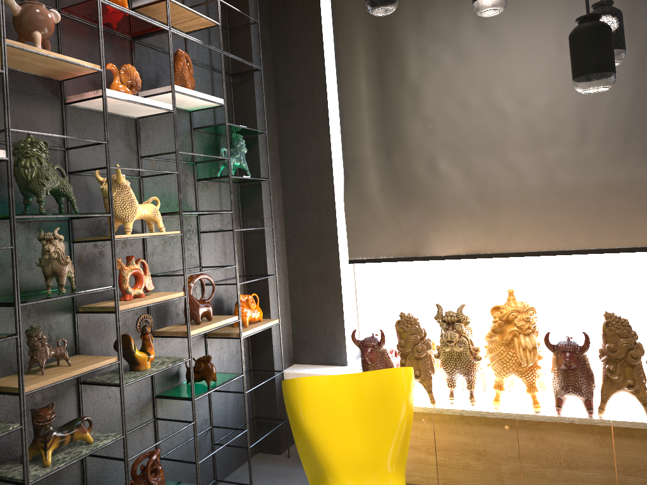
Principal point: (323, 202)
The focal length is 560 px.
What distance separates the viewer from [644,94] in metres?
3.29

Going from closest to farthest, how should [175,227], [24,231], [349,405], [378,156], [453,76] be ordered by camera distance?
[24,231]
[349,405]
[175,227]
[453,76]
[378,156]

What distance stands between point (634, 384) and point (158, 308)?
2.53m

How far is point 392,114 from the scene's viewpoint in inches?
154

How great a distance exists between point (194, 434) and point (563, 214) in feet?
8.24

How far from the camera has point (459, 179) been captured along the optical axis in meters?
3.71

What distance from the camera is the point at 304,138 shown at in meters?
4.20

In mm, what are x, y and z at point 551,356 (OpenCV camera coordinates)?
(1527, 1036, 3746)

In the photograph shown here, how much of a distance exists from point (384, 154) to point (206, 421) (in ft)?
6.95

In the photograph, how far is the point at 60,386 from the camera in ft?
8.43

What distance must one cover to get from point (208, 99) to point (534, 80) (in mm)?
2040

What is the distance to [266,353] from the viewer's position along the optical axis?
3987mm

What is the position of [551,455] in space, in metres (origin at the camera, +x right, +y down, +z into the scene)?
(1.19, 1.33, 2.92)

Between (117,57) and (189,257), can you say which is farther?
(189,257)

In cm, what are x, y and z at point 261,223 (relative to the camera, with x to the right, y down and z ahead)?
(-45, 16, 401)

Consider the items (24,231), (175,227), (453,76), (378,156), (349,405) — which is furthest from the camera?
(378,156)

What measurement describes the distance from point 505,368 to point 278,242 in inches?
73.3

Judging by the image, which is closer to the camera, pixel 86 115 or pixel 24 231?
pixel 24 231

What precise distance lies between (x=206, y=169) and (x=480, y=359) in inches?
81.7

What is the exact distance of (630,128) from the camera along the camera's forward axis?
10.9ft

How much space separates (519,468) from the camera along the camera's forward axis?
117 inches

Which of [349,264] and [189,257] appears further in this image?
[349,264]

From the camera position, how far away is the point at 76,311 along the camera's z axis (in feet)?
8.76
